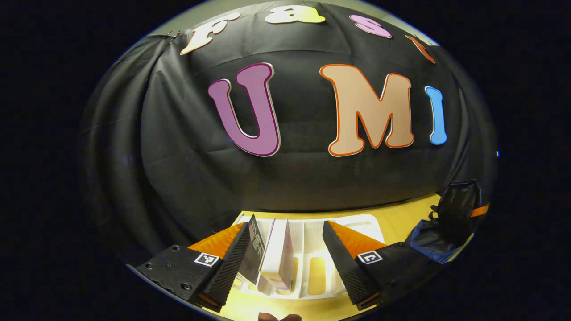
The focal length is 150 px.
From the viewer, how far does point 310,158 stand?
448mm

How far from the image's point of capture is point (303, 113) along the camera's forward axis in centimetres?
38.6

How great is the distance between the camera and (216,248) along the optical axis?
82 mm

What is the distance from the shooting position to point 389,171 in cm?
43.6

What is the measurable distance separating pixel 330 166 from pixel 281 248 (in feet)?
1.083

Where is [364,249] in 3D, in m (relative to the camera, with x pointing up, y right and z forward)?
(-0.074, 0.058, 0.076)

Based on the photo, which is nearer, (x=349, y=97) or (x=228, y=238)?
(x=228, y=238)

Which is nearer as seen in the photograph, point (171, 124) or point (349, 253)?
point (349, 253)

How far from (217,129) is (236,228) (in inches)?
17.10

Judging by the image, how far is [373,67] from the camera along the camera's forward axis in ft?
0.928

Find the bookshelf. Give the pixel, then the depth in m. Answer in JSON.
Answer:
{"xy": [357, 221], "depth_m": 0.289}

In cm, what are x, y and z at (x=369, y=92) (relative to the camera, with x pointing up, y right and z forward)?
(23.7, 24.3, 31.8)

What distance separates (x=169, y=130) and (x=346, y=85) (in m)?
0.649

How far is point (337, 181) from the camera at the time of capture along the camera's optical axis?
0.476 metres

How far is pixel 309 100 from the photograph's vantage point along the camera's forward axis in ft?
1.203

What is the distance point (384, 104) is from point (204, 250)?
1.728 ft

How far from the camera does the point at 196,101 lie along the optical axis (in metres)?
0.400
